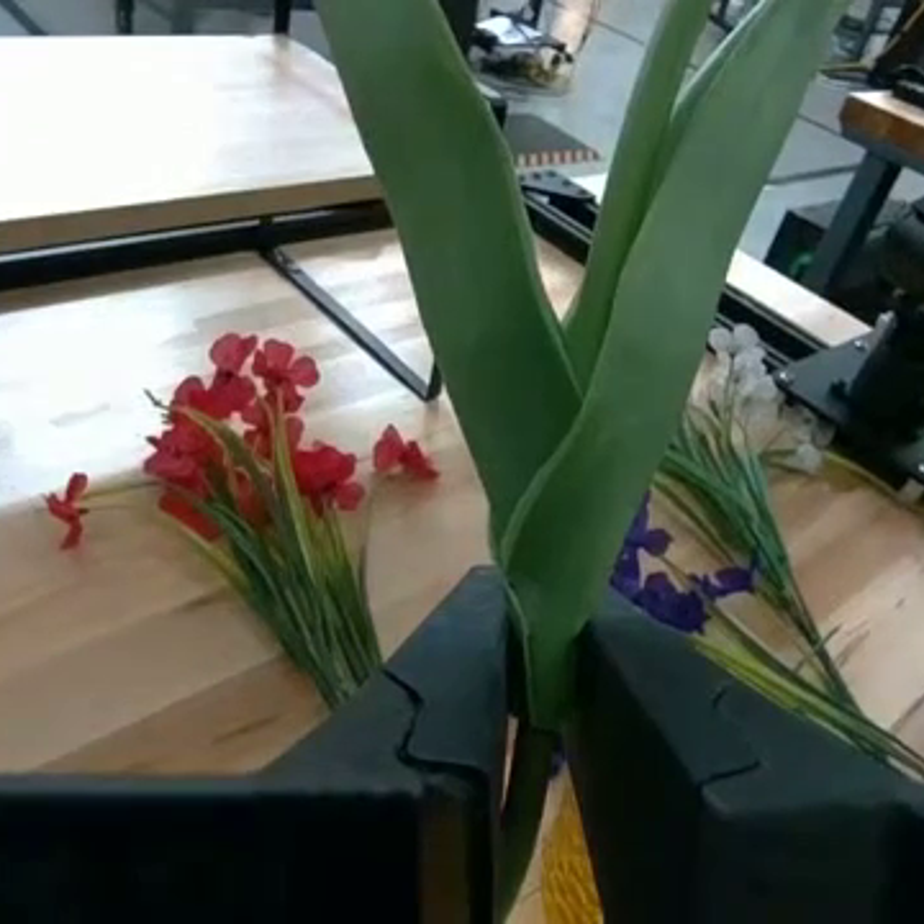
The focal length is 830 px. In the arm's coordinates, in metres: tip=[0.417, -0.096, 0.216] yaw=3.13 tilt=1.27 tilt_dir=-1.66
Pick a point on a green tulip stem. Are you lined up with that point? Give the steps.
Green tulip stem: pixel (627, 386)
Where the gripper would land if lowered vertically: (541, 613)
Offset right in the image ≈ 0.002 m
Offset up in the image ≈ 0.009 m
Image right, in the arm's axes = (cos(yaw), sin(yaw)) = (cos(3.13), sin(3.13)) = (-1.000, 0.012)
Image up, in the arm's axes = (-sin(yaw), cos(yaw)) = (-0.012, -1.000)
Move = offset right × image right + offset up × image up = 0.002 × (-1.000, 0.012) + 0.009 × (-0.012, -1.000) = (-0.002, -0.009) m
New position = tip + move = (0.417, -0.096) + (-0.002, -0.009) = (0.415, -0.105) m
Distance to move = √((-0.002)² + (-0.009)²) = 0.009 m
Lined up (within 0.02 m)? 0.009 < 0.02, so yes
